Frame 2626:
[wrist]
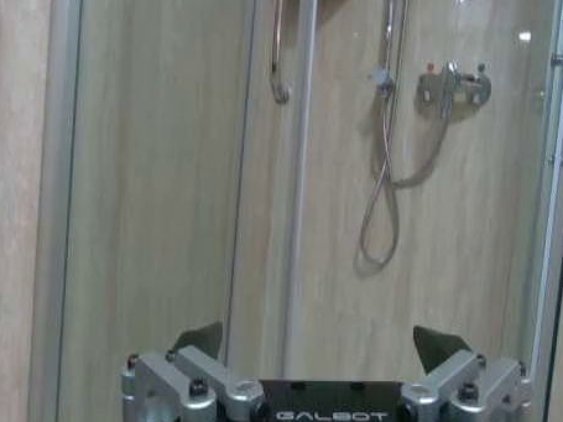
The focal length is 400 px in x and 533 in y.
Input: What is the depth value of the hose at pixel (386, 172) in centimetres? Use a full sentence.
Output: The depth of the hose at pixel (386, 172) is 128 cm.
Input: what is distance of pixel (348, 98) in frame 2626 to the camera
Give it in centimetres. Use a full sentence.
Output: Relative to the camera, pixel (348, 98) in frame 2626 sits at a depth of 134 cm.
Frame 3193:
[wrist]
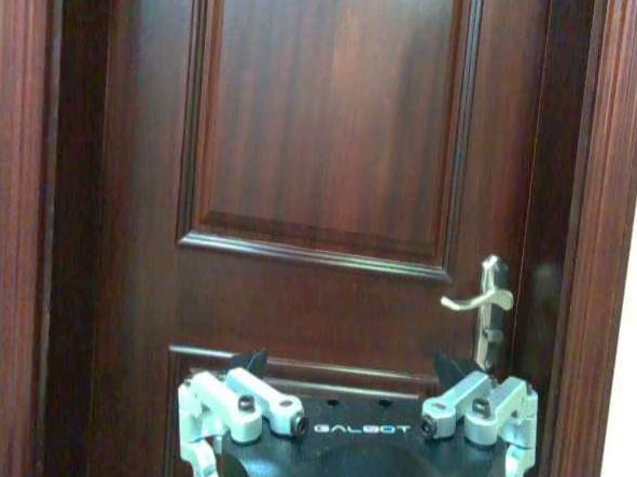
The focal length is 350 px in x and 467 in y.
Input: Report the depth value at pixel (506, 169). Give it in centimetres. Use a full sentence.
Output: Pixel (506, 169) lies at roughly 56 cm from the camera.
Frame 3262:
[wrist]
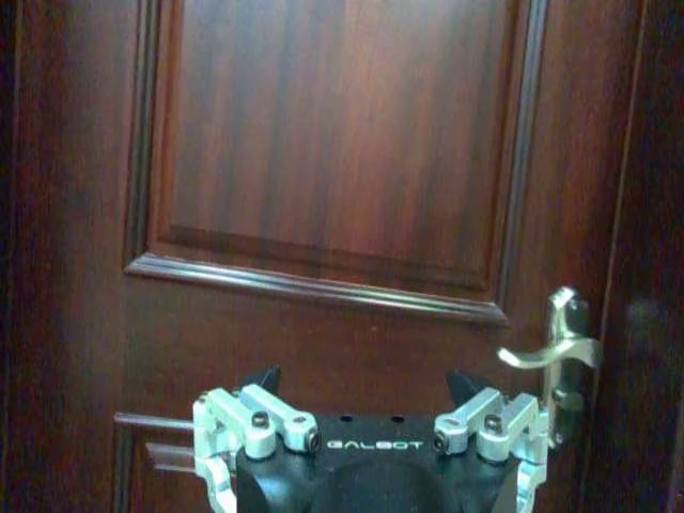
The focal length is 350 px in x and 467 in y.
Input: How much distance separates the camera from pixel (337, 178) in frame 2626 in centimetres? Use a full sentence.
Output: The distance from the camera to pixel (337, 178) in frame 2626 is 135 cm.
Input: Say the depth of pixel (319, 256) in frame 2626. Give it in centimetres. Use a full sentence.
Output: From where the picture was taken, pixel (319, 256) in frame 2626 is about 137 cm away.
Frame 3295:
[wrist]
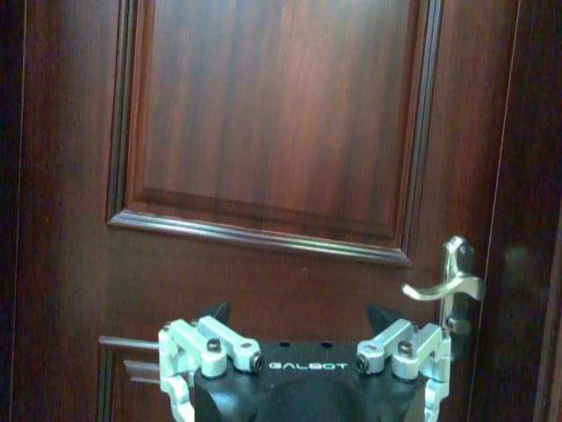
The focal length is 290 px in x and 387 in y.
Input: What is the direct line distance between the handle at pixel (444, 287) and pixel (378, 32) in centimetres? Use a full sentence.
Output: The handle at pixel (444, 287) and pixel (378, 32) sit about 28 cm from each other.
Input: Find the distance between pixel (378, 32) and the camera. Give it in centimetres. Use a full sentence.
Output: The scene depth at pixel (378, 32) is 41 cm.
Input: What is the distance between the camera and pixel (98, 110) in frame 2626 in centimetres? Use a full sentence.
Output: The scene depth at pixel (98, 110) in frame 2626 is 79 cm.
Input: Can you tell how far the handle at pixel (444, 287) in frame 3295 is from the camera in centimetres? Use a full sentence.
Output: The photo places the handle at pixel (444, 287) in frame 3295 at a depth of 38 cm.
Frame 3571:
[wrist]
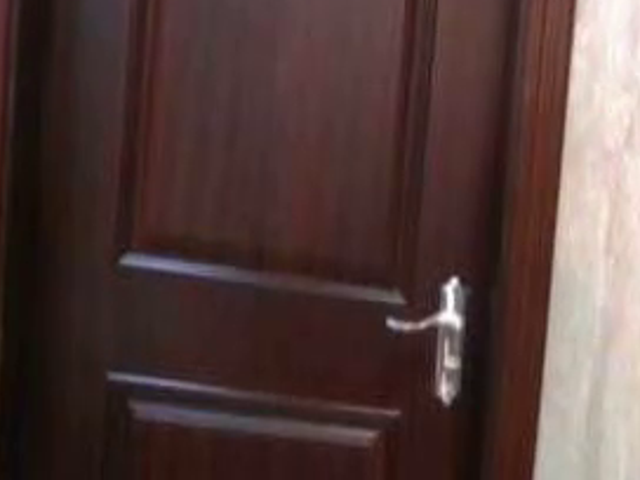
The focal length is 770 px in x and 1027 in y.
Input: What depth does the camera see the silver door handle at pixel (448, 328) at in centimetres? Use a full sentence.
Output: The silver door handle at pixel (448, 328) sits 115 cm from the camera.
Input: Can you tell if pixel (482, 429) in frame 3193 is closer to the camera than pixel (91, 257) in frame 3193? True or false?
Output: True
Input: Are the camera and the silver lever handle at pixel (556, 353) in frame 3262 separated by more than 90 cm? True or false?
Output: False
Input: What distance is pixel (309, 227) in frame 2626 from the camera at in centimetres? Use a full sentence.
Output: Pixel (309, 227) in frame 2626 appears at a camera distance of 138 cm.
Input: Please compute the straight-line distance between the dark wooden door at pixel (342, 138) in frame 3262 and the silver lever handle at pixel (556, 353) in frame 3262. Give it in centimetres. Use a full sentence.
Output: Between the dark wooden door at pixel (342, 138) in frame 3262 and the silver lever handle at pixel (556, 353) in frame 3262, the distance is 29 cm.
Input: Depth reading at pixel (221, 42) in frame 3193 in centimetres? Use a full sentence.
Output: The scene depth at pixel (221, 42) in frame 3193 is 55 cm.
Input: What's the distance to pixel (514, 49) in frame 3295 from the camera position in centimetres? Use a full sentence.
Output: Along the camera's viewing axis, pixel (514, 49) in frame 3295 is 41 cm out.
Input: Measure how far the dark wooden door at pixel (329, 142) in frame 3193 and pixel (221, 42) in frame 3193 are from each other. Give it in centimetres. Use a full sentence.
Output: Measured point to point, the dark wooden door at pixel (329, 142) in frame 3193 and pixel (221, 42) in frame 3193 are 20 cm apart.
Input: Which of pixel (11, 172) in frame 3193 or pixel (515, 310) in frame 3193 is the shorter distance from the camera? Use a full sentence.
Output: Out of pixel (11, 172) in frame 3193 and pixel (515, 310) in frame 3193, closest to the camera is pixel (11, 172) in frame 3193.
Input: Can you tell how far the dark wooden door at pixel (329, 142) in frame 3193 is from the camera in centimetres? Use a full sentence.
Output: The estimated depth of the dark wooden door at pixel (329, 142) in frame 3193 from the camera is 56 cm.
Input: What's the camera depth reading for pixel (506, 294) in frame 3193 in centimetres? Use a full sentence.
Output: Judging by eye, pixel (506, 294) in frame 3193 is 52 cm from the camera.
